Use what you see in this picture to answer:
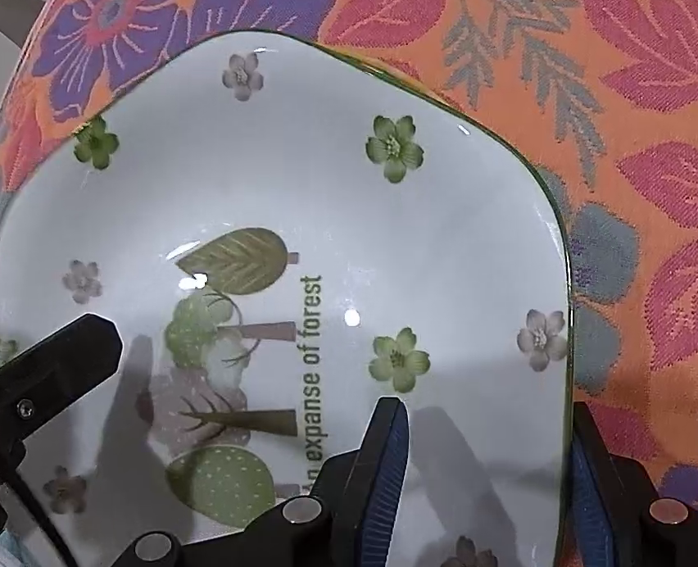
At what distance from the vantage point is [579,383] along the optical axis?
0.431 ft

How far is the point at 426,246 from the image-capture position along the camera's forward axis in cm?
12.4

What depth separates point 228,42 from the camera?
0.130m

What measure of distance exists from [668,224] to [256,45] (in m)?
0.133

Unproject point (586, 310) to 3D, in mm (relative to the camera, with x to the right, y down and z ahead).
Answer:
(69, 8, 134)

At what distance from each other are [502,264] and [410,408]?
0.146 feet

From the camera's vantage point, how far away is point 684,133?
132 mm

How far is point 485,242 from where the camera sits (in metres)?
0.110

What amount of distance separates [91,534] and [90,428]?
3.6 centimetres

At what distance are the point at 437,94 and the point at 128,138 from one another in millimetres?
102

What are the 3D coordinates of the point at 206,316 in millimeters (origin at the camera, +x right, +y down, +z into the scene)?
(-44, 10, 151)

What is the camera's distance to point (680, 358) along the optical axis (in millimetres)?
123

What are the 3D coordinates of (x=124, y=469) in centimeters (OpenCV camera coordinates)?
(-7.7, 5.9, 14.7)

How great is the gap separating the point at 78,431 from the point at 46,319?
0.038m

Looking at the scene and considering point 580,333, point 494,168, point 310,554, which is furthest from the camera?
point 580,333

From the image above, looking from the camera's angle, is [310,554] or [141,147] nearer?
[310,554]

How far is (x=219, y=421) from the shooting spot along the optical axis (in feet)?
0.480

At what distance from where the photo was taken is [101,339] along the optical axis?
0.133 meters

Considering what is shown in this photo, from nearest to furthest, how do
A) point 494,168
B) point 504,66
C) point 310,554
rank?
1. point 310,554
2. point 494,168
3. point 504,66

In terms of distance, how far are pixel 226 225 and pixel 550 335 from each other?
10.1cm

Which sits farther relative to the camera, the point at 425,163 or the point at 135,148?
the point at 135,148

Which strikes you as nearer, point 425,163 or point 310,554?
point 310,554

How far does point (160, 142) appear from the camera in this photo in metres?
0.145
